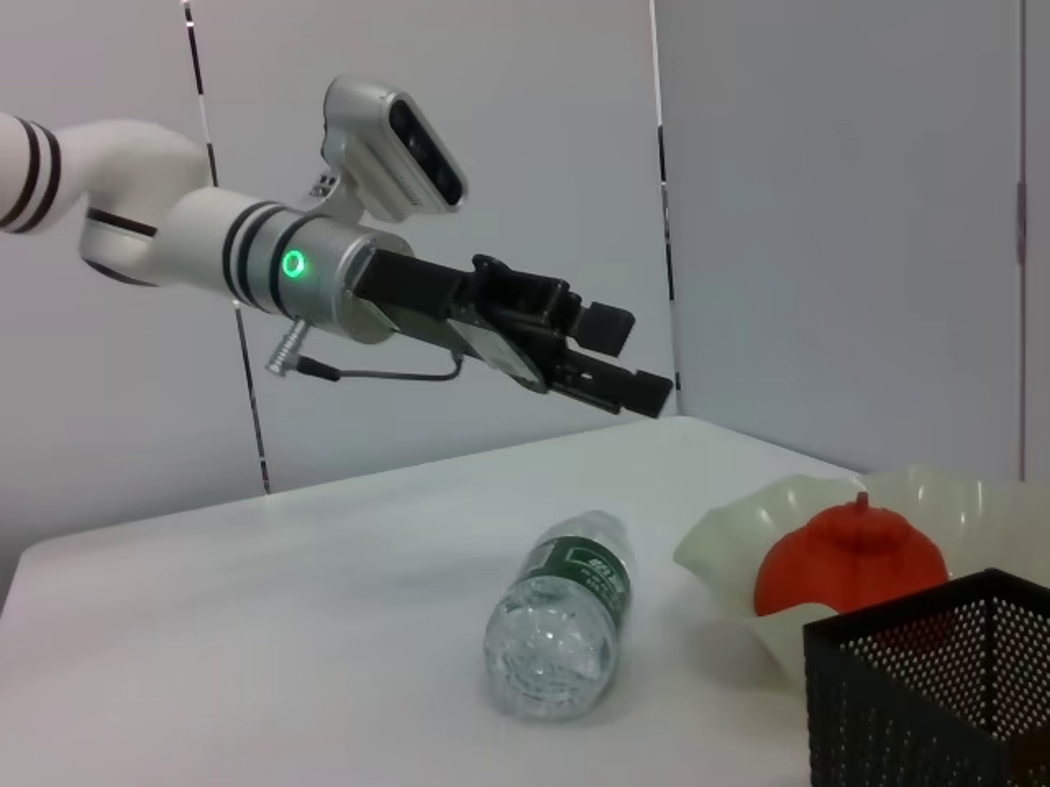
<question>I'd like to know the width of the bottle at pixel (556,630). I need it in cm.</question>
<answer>about 5.9cm</answer>
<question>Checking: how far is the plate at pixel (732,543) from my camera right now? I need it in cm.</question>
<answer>about 51.5cm</answer>
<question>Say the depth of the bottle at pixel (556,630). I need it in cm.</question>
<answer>about 43.8cm</answer>
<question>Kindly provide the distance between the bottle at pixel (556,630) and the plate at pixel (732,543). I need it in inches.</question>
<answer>about 4.9in</answer>
